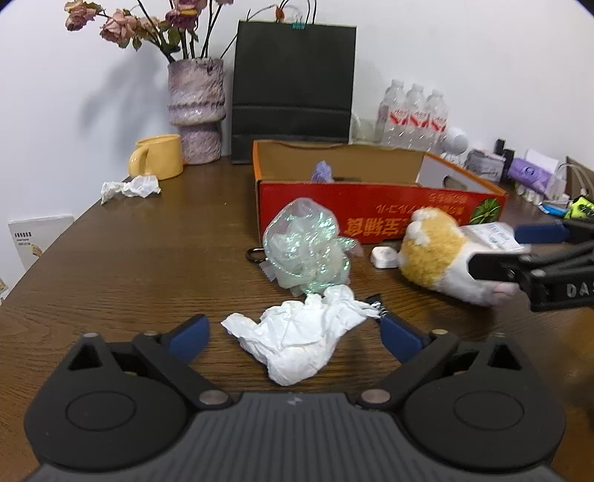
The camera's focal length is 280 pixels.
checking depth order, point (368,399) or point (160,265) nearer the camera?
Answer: point (368,399)
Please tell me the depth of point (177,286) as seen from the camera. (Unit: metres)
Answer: 0.224 m
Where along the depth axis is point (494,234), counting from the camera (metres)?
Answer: 0.245 m
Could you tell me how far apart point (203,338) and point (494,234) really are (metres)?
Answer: 0.293 m
